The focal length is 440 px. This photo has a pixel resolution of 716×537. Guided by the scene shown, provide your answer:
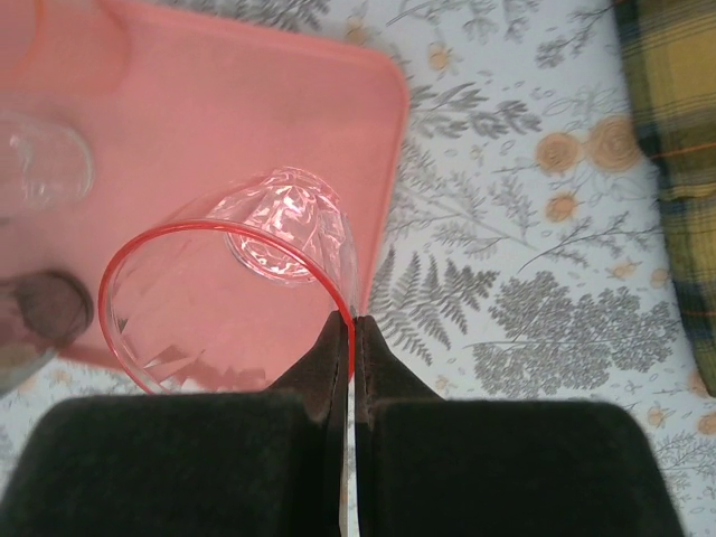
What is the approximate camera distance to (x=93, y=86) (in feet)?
0.99

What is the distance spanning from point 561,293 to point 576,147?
0.11 m

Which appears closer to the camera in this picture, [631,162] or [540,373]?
[631,162]

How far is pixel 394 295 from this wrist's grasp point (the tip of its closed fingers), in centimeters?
19.0

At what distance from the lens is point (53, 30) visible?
0.22 meters

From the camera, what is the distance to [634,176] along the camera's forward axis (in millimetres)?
308

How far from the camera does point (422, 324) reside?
342 millimetres

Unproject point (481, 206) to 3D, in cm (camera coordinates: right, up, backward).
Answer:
(8.8, 4.4, -31.8)

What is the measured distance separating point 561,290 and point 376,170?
6.50 inches

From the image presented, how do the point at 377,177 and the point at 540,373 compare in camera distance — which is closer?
the point at 377,177

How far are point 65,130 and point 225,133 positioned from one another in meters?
0.12

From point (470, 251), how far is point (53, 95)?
0.32 metres

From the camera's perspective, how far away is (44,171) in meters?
0.30

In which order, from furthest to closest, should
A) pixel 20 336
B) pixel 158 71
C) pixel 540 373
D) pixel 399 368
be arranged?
pixel 540 373
pixel 158 71
pixel 20 336
pixel 399 368

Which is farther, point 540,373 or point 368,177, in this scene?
point 540,373

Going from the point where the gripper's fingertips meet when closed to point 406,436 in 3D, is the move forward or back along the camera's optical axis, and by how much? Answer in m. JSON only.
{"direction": "back", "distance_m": 0.115}

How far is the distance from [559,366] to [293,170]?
0.833 feet

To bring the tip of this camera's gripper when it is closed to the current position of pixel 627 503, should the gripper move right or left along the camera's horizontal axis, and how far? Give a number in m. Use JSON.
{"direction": "right", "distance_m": 0.020}

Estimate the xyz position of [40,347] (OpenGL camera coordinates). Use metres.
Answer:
(-0.219, -0.055, -0.299)

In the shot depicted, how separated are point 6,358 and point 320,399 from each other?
289mm

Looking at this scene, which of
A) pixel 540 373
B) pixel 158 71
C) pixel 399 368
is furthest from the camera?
pixel 540 373

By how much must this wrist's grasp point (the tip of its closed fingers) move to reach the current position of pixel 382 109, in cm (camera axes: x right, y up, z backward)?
(1.7, 12.7, -15.2)

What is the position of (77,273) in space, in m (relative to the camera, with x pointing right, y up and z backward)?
(-0.221, -0.005, -0.341)

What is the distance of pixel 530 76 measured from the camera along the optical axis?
296 mm

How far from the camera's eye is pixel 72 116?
0.31 metres

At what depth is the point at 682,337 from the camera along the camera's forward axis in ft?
1.10

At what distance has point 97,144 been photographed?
0.32 m
